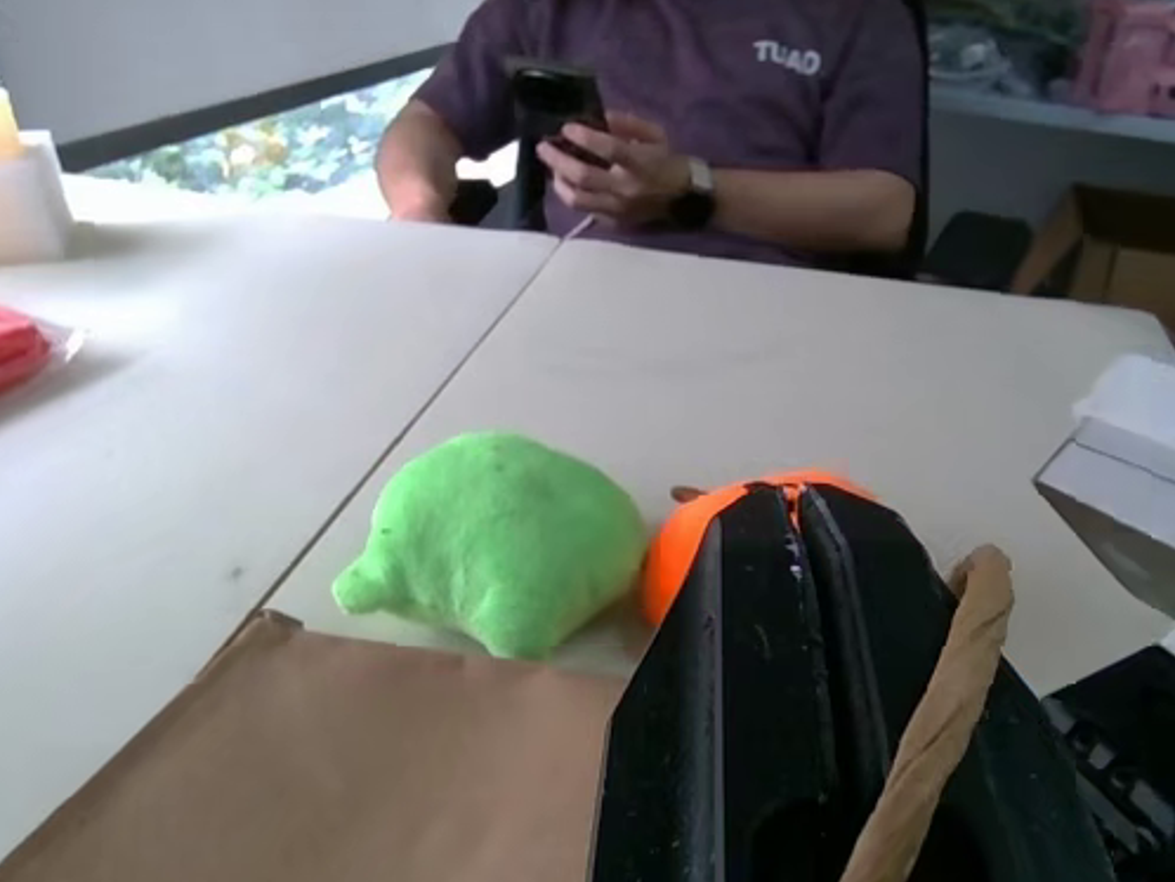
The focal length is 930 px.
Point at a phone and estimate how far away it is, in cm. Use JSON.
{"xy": [553, 93], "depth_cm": 82.4}
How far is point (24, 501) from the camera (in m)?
0.354
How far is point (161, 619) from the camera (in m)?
0.307
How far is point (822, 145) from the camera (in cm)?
98.5
